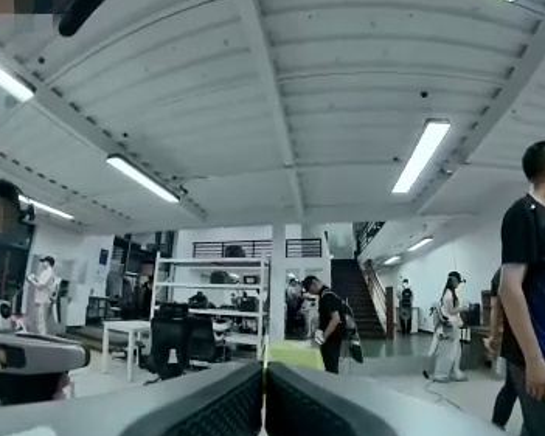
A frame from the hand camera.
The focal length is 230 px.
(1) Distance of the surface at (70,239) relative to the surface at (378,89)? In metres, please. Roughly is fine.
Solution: 7.0
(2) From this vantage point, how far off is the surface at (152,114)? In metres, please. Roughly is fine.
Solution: 2.2
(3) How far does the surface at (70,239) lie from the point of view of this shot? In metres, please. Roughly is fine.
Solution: 5.0
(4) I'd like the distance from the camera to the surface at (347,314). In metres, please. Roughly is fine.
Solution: 2.8
